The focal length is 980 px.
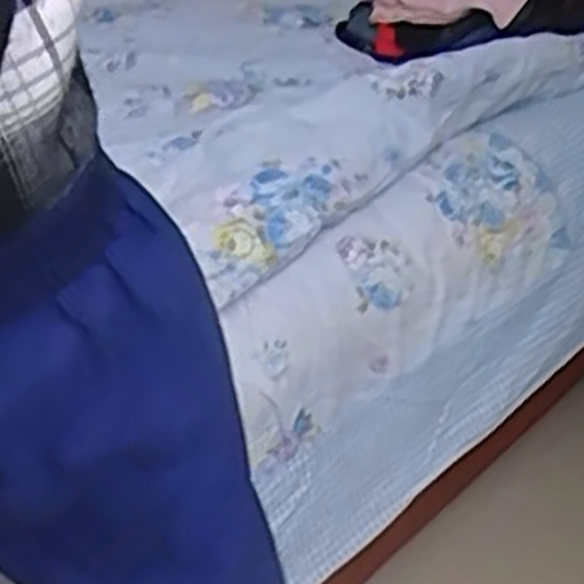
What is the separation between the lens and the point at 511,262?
3.406 feet

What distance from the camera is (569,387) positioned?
165.3 cm

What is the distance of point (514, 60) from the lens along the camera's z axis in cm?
107.7

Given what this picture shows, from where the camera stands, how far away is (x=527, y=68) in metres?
1.100

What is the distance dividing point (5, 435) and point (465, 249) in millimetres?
740

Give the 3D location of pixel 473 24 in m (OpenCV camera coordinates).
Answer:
(0.229, -0.338, 1.218)

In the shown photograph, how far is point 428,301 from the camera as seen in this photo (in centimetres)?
97.0

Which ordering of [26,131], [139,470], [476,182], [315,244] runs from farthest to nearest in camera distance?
[476,182] > [315,244] > [139,470] > [26,131]

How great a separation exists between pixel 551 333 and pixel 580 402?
544mm

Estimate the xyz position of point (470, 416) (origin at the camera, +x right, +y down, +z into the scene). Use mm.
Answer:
(194, 135, 1064)

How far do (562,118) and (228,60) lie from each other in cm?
44.9

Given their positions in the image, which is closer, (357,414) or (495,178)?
(357,414)

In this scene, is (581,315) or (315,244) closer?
(315,244)

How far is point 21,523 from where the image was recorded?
35.7 cm

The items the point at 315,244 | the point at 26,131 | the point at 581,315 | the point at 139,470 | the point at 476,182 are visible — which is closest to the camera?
the point at 26,131

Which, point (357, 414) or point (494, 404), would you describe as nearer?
point (357, 414)

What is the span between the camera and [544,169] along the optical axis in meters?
1.077

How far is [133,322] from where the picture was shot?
31.6 cm

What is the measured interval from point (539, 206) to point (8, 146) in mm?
876

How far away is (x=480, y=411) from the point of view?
107.6 centimetres

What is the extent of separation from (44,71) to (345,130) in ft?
2.379

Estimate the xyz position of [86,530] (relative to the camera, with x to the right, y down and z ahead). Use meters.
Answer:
(-0.073, 0.085, 0.362)

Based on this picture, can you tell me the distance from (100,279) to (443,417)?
0.769 metres
